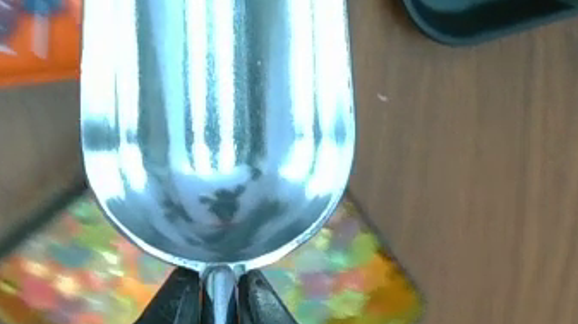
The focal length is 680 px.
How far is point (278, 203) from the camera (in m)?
0.121
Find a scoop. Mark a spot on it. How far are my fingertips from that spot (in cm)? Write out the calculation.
Where the fingertips would meet: at (220, 280), depth ≈ 14.9 cm
Scoop: at (218, 90), depth ≈ 11.9 cm
Ahead = object depth - fingertip depth = 11.9 - 14.9 = -3.0 cm
Right of the fingertips ≈ 0.0 cm
Down from the fingertips ≈ -3.7 cm
Straight-line distance = √(ahead² + right² + down²) = √((-3.0)² + 0.0² + (-3.7)²) = 4.8 cm
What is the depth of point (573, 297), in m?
0.447
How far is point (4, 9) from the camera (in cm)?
32.1
